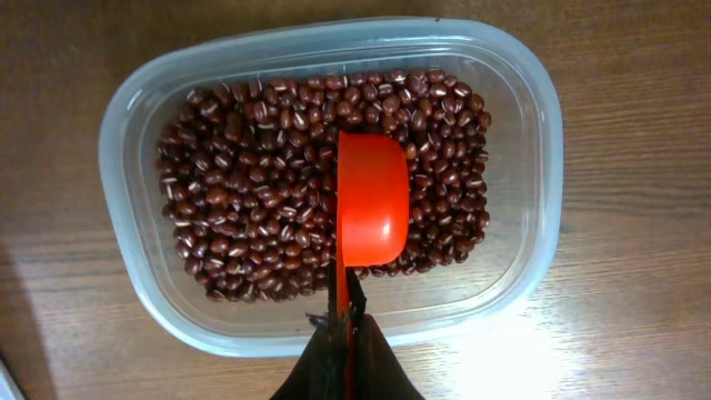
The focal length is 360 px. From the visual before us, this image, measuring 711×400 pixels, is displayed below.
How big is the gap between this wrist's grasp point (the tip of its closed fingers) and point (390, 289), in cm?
12.6

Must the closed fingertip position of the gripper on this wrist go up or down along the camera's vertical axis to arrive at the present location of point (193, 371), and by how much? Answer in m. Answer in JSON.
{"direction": "down", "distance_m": 0.076}

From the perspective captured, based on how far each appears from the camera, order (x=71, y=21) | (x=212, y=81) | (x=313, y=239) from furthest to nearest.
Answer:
(x=71, y=21) > (x=313, y=239) > (x=212, y=81)

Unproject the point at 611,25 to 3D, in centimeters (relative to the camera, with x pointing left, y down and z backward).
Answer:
(-13.4, -9.0, -18.4)

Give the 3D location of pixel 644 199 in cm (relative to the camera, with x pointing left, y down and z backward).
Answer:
(-17.0, 0.0, -20.8)

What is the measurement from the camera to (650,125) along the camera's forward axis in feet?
0.648

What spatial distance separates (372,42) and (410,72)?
31 millimetres

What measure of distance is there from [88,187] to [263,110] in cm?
13.3

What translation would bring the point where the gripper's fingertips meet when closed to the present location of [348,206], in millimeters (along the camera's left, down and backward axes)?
(1, -32, -35)

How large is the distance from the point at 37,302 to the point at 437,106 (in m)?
0.255

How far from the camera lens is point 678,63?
190 mm

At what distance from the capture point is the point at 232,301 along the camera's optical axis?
0.153 meters

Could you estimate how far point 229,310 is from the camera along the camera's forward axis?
15.1 centimetres

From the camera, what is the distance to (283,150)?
142 millimetres

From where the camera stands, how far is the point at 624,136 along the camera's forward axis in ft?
0.651

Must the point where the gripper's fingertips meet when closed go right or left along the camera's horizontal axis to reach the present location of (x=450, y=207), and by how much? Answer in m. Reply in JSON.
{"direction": "right", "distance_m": 0.045}

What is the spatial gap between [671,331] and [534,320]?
0.298 ft

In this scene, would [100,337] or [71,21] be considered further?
[100,337]

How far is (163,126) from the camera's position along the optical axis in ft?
0.430

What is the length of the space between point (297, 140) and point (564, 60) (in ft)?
0.492

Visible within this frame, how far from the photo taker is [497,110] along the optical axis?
15.7cm

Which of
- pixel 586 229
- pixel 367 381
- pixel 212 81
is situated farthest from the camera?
pixel 586 229

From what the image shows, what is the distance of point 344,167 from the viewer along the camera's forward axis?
0.434ft

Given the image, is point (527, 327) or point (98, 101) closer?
point (98, 101)

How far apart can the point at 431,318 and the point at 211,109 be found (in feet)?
0.567

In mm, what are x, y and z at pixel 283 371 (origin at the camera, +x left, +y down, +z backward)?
(44, 111, -231)

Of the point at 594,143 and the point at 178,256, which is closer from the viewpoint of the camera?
the point at 178,256
